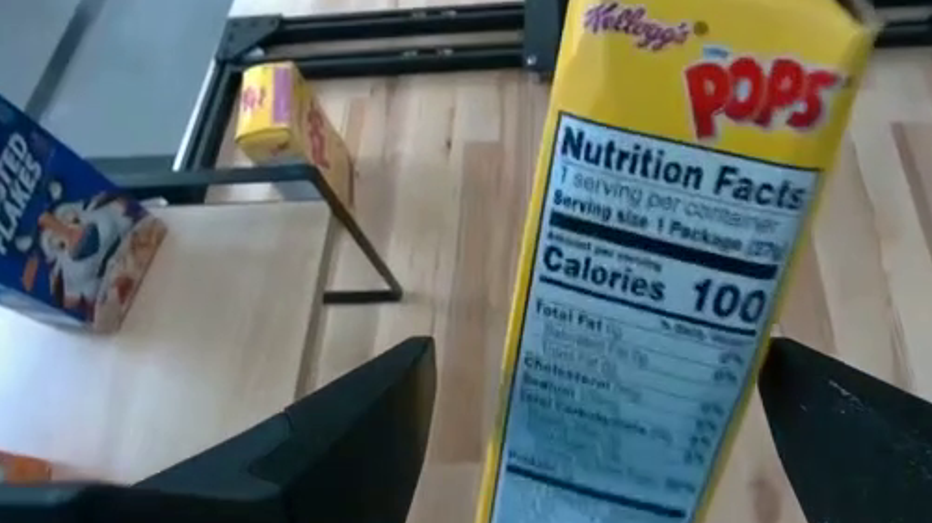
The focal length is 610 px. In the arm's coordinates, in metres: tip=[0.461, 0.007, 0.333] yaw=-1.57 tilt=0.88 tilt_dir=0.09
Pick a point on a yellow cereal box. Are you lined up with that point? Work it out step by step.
Yellow cereal box: at (722, 30)
Spot straight below the gripper: (606, 366)
Error right in the picture ≈ 0.017 m
Error up in the picture ≈ 0.023 m
Picture right, in the arm's axes = (cos(yaw), sin(yaw)) = (cos(-1.57), sin(-1.57)) = (0.001, -1.000)
Picture up, in the arm's axes = (-sin(yaw), cos(yaw)) = (1.000, 0.001)
Move = error right × picture right + error up × picture up = 0.017 × (0.001, -1.000) + 0.023 × (1.000, 0.001) = (0.023, -0.017) m
Target = tip + move = (0.461, 0.007) + (0.023, -0.017) = (0.484, -0.010) m
Length of the move = √(0.023² + (-0.017)²) = 0.029 m
Lined up (within 0.02 m)? 0.029 ≥ 0.02, so no
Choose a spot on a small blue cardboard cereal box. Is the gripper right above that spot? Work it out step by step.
Small blue cardboard cereal box: at (56, 239)
Spot straight below the gripper: (606, 366)
Error right in the picture ≈ -0.271 m
Error up in the picture ≈ 0.120 m
Picture right, in the arm's axes = (cos(yaw), sin(yaw)) = (cos(-1.57), sin(-1.57)) = (0.001, -1.000)
Picture up, in the arm's axes = (-sin(yaw), cos(yaw)) = (1.000, 0.001)
Move = error right × picture right + error up × picture up = -0.271 × (0.001, -1.000) + 0.120 × (1.000, 0.001) = (0.120, 0.271) m
Target = tip + move = (0.461, 0.007) + (0.120, 0.271) = (0.581, 0.278) m
Length of the move = √(0.120² + 0.271²) = 0.296 m
Lined up (within 0.02 m)? 0.296 ≥ 0.02, so no
